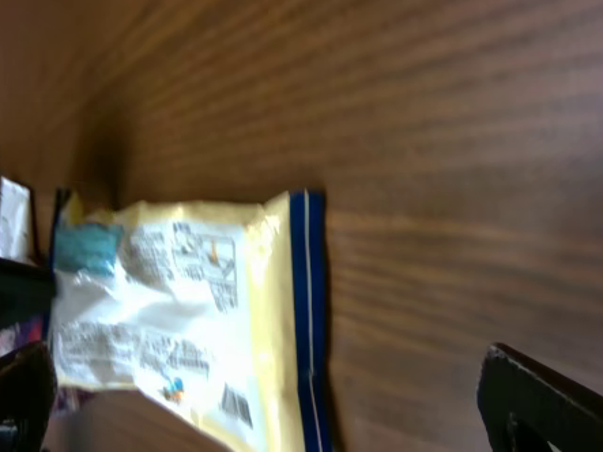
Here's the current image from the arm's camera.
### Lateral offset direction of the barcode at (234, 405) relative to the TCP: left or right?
Left, I think.

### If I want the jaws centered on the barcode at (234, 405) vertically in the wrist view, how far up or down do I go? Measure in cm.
Around 10.4 cm down, I think.

